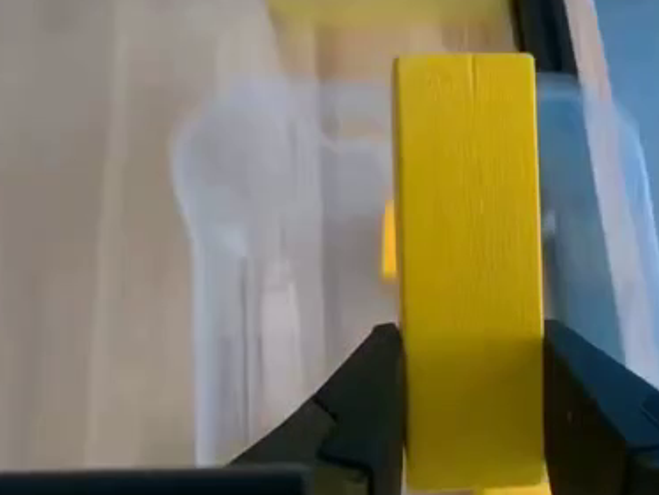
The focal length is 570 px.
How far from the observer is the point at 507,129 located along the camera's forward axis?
93 millimetres

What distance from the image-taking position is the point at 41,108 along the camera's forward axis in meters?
0.26

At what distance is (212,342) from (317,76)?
0.412ft

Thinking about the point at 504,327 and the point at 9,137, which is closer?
the point at 504,327

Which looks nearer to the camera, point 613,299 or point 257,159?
point 613,299

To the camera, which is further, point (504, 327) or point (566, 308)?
point (566, 308)

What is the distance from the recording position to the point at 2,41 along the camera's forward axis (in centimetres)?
26.6

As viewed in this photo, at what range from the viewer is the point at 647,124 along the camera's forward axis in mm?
749

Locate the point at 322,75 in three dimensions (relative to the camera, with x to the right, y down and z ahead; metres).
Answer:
(-0.002, -0.079, 0.265)

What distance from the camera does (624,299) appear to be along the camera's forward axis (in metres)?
0.22

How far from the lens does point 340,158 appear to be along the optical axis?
25.3 cm

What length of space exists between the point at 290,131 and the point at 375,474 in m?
0.21

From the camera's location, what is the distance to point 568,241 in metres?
0.23

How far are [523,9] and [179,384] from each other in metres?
0.23

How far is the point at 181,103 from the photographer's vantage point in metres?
0.26

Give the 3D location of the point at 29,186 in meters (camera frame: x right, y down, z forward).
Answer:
(-0.119, -0.025, 0.248)

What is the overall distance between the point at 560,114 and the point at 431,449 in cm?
19.3
